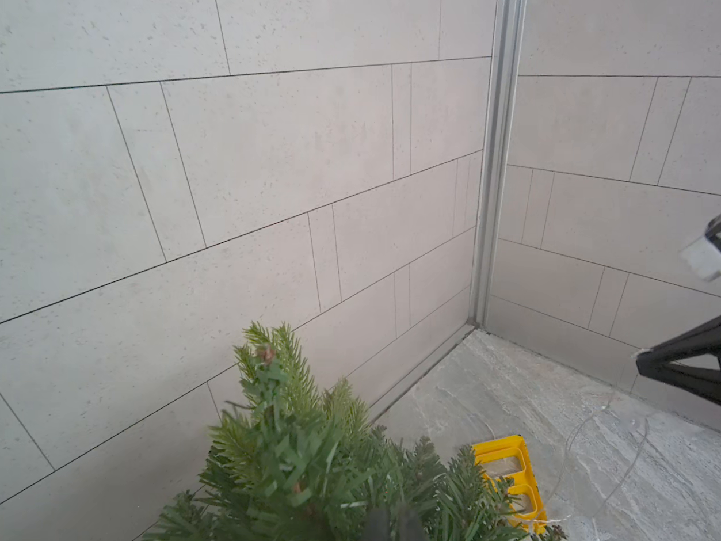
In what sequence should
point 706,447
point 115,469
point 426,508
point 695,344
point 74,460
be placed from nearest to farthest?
point 426,508
point 695,344
point 74,460
point 115,469
point 706,447

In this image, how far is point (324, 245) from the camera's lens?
1.580ft

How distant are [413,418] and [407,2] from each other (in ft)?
1.70

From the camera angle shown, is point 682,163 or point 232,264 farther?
point 682,163

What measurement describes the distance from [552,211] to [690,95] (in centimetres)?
22.7

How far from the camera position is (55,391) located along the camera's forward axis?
0.33 meters

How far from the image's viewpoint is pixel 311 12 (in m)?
0.39

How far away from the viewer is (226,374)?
444mm

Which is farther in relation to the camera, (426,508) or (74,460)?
(74,460)

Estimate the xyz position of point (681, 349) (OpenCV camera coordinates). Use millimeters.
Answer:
(272, 63, 299)

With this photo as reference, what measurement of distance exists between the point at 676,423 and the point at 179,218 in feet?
2.32

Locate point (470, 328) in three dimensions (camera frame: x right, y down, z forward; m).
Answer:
(0.233, 0.117, 0.787)

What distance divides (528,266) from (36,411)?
27.91 inches

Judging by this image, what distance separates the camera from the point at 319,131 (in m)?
0.43

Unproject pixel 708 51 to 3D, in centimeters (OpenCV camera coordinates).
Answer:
(43.3, -25.4, 46.2)

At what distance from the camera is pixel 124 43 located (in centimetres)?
30.6

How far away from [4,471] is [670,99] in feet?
2.65

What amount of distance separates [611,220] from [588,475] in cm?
36.4

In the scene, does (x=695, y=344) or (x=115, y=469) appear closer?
(x=695, y=344)

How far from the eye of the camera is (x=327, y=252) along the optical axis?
487 mm

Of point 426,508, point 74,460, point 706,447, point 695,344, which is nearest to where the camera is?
point 426,508

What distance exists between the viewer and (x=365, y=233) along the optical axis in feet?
1.71

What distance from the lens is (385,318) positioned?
23.78 inches
